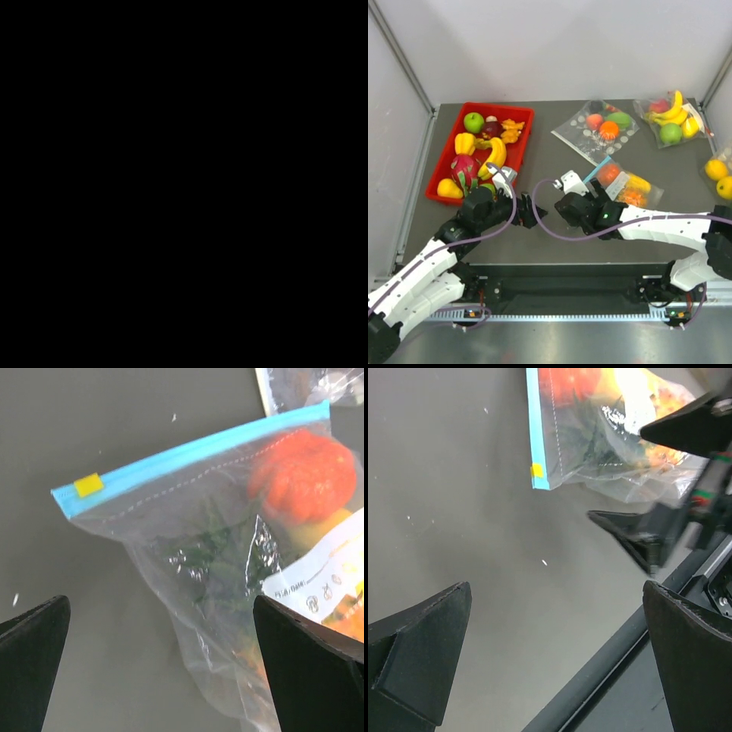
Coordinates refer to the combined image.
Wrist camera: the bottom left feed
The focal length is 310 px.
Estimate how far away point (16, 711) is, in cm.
9.6
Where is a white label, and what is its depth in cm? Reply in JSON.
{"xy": [318, 574], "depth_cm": 18.8}
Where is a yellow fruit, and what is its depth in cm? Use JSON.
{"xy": [322, 530], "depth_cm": 21.2}
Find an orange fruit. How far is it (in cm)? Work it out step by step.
Pixel: (302, 474)
Edges: (259, 454), (349, 501)
Size in pixels = √((349 − 259)² + (501 − 454)²) = 102 px
Physical size ≈ 7.5 cm
Depth = focal length × physical size / size in pixels = 310 × 7.5 / 102 = 22.8 cm
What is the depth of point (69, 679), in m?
0.228
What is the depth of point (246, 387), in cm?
27.7
